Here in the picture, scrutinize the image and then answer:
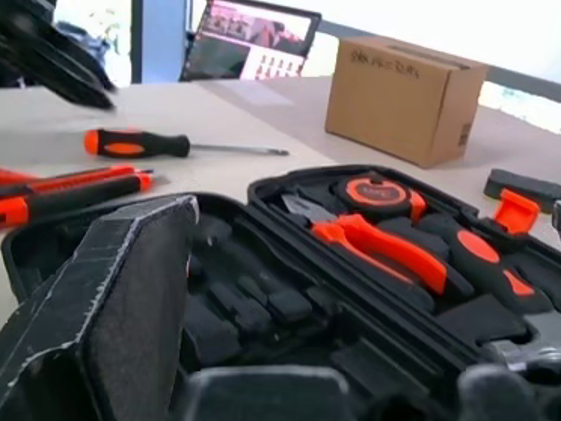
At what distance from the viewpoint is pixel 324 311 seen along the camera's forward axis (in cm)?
30.0

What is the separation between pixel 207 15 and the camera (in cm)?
113.5

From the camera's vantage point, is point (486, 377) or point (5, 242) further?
point (5, 242)

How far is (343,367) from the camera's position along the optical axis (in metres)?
0.270

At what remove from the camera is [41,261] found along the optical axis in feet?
1.063

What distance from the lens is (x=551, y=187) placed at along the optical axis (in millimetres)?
518

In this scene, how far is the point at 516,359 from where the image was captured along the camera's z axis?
27.7 cm

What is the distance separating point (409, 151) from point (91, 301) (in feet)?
1.777

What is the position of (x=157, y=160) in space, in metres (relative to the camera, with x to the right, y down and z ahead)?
(-0.104, -0.043, 0.521)

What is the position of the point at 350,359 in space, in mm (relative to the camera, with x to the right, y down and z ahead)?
(33, 69, 276)

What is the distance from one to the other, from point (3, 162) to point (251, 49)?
67.4 centimetres

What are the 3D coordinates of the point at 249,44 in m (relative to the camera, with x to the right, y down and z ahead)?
(-0.054, -0.299, 1.073)

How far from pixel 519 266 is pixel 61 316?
1.122ft

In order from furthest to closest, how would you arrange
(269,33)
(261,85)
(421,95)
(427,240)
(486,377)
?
(269,33) → (261,85) → (421,95) → (427,240) → (486,377)

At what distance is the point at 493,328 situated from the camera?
29.6 centimetres

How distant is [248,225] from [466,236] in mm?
141

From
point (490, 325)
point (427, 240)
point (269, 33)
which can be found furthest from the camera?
point (269, 33)

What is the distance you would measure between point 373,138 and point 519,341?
0.332 metres

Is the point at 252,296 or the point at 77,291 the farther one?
the point at 252,296

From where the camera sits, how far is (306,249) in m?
0.336

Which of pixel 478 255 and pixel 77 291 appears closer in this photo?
pixel 77 291

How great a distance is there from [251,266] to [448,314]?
109 mm

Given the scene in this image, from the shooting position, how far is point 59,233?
33.8 cm
